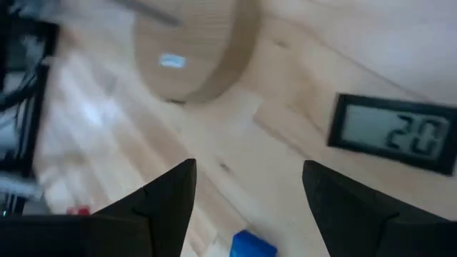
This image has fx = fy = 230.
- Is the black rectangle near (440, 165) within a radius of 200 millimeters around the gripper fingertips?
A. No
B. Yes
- B. Yes
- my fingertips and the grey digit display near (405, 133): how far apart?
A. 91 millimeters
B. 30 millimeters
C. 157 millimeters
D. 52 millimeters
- A. 91 millimeters
